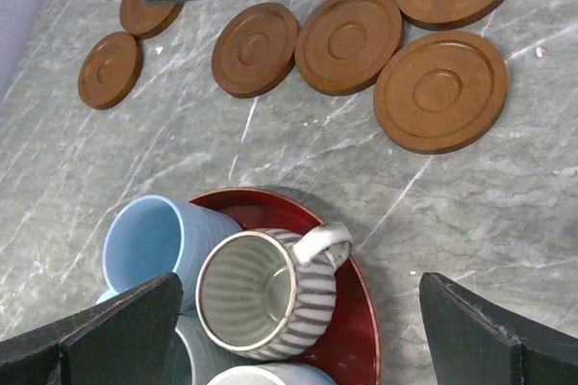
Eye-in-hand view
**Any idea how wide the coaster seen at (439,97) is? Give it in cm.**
Roughly 10.8 centimeters

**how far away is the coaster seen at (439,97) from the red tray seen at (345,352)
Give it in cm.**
Roughly 22.6 centimeters

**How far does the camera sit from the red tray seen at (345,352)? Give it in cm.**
Roughly 33.7 centimeters

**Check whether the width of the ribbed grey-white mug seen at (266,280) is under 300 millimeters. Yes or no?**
Yes

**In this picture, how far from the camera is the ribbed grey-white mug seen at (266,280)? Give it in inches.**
Roughly 14.2 inches

